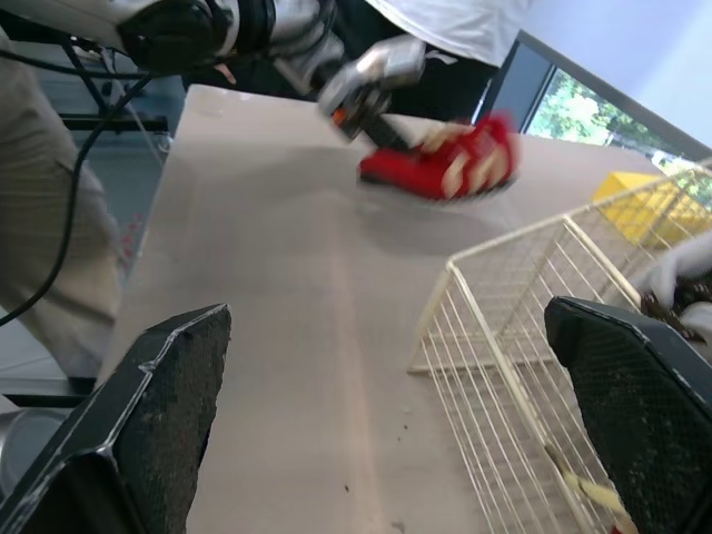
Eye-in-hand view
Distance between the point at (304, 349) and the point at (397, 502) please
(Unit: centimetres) 11.8
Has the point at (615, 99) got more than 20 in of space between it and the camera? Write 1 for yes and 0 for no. 1
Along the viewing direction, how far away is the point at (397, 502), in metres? 0.248
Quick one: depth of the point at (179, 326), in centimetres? 7.8
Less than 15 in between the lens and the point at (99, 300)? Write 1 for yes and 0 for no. 0
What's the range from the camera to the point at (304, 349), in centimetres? 31.4
